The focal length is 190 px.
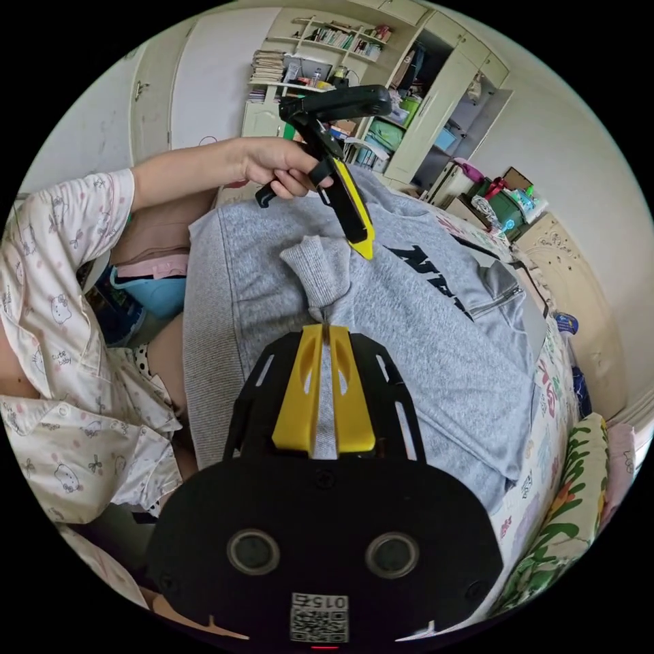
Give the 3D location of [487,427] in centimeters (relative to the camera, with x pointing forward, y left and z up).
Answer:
(22.7, -26.5, -16.0)

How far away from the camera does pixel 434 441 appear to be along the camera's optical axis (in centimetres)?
19.7

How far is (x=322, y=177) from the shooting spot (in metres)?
0.171

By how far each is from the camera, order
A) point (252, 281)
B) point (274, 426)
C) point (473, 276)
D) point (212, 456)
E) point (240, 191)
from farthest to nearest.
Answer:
point (473, 276), point (240, 191), point (252, 281), point (212, 456), point (274, 426)

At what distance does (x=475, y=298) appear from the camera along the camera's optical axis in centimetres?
38.3

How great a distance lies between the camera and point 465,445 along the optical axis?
204 mm

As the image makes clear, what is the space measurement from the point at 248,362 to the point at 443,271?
0.439 m

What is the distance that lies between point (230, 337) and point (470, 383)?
0.334m

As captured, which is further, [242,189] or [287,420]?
[242,189]

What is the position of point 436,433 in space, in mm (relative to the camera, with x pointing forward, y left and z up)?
(202, -139, -131)

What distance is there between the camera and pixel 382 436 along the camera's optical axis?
2.39 inches

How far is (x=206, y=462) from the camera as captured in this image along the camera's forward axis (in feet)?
0.410

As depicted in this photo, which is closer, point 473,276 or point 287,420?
point 287,420

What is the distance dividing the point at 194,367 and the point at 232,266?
13.4 centimetres

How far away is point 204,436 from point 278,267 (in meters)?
0.209

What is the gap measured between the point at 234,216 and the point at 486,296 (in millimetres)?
612

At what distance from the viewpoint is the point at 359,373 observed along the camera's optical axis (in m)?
0.085

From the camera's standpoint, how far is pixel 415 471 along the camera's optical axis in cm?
4.4

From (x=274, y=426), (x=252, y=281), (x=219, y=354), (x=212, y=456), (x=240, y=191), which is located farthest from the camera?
(x=240, y=191)

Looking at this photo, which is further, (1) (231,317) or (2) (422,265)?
(2) (422,265)

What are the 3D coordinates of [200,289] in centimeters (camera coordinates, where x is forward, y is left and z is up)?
(19.9, 15.1, 4.8)

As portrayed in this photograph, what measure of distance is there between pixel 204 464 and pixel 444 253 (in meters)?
0.620

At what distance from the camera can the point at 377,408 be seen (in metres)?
0.070
